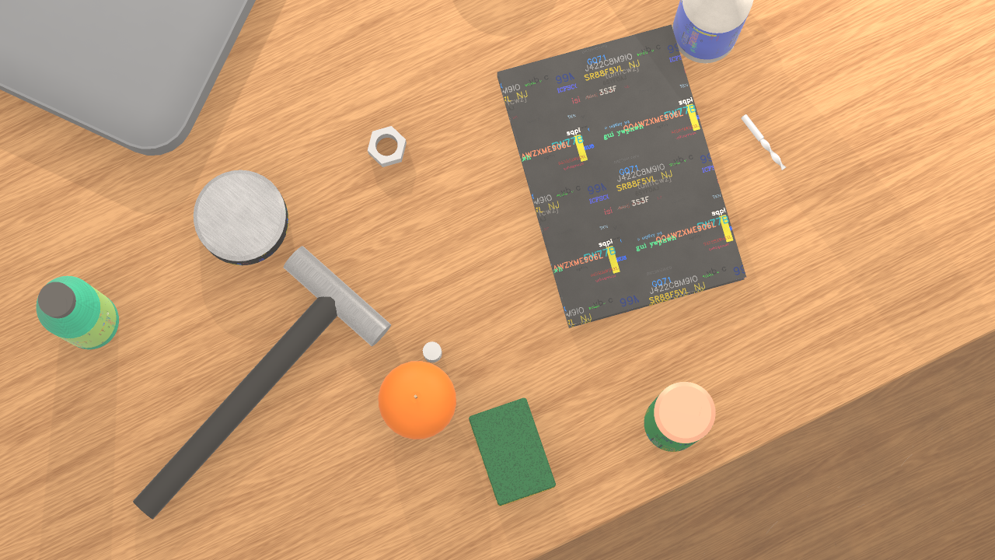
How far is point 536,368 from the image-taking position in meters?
1.943

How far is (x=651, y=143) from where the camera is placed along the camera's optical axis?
1.955 m

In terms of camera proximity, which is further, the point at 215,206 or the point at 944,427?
the point at 944,427

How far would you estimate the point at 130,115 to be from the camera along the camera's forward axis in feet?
6.474

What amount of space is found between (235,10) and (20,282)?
0.325 meters

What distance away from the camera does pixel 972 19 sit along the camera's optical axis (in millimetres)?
1989

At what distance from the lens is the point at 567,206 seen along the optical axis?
6.388 feet

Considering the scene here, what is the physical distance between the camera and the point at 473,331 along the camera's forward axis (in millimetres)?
1948

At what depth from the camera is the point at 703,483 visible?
264.6 centimetres

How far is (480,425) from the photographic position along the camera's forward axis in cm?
190.9

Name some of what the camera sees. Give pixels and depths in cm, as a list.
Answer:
- hammer (267, 372): 191.7 cm

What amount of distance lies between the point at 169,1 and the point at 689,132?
50.5 cm

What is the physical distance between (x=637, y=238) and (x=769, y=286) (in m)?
0.132

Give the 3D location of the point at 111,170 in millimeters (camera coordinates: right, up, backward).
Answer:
(-362, 102, -1969)

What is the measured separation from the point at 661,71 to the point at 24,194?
1.991 ft

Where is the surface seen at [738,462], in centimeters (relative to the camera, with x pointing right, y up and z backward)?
(30.4, -23.0, -264.9)

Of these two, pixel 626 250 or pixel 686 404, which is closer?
pixel 686 404

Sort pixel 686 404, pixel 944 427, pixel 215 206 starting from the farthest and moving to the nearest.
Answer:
pixel 944 427
pixel 215 206
pixel 686 404
